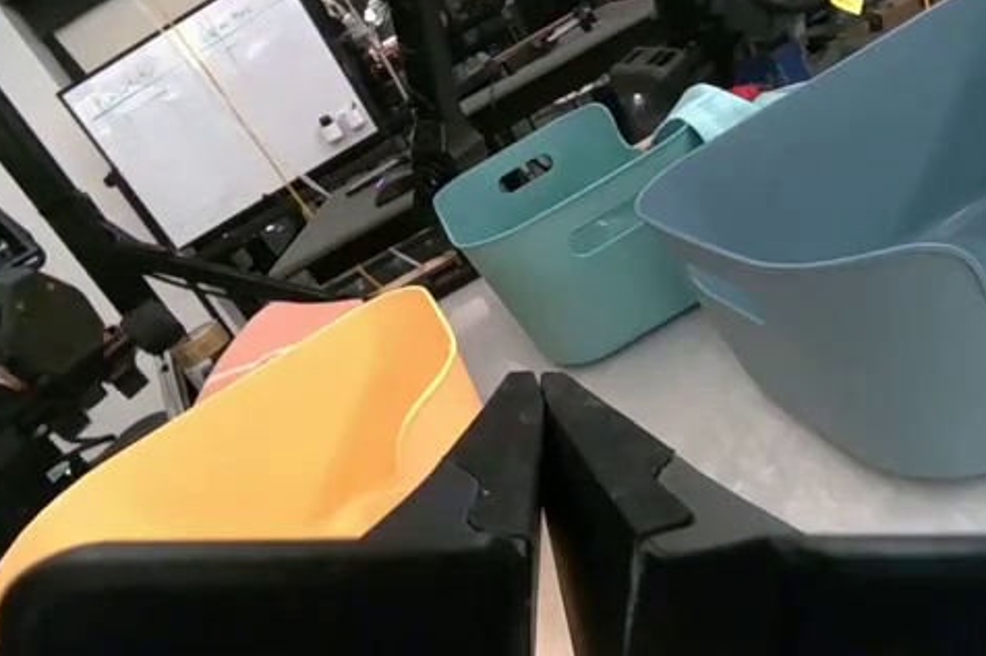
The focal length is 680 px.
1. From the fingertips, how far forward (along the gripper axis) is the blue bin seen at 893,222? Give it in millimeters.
about 283 mm
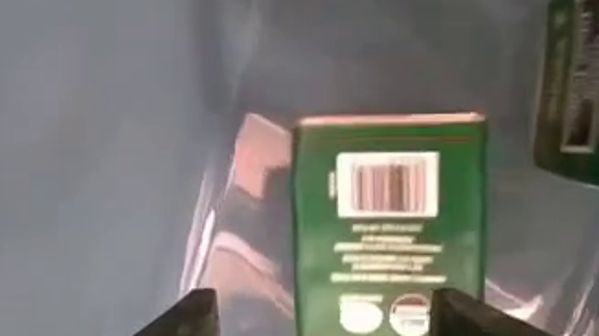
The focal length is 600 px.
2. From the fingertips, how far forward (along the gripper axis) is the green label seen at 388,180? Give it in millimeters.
about 77 mm
